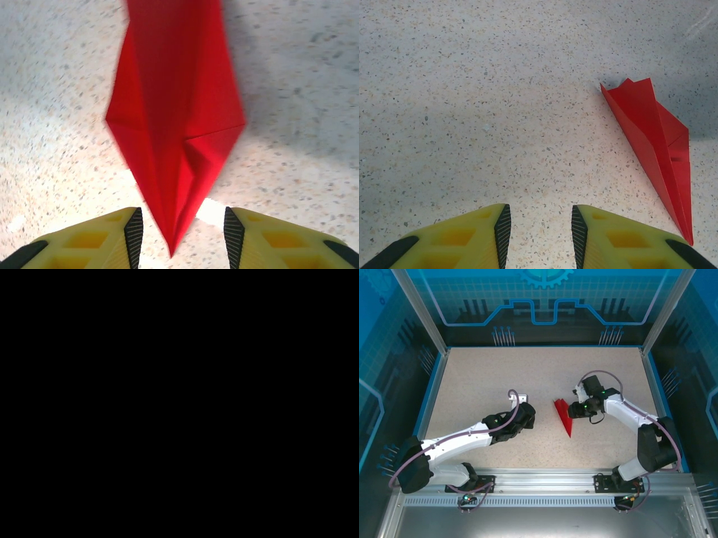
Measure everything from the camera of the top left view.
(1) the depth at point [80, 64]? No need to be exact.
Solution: About 8 inches.
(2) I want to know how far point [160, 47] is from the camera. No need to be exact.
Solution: About 5 inches.
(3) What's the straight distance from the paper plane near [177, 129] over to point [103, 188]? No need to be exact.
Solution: About 4 inches.
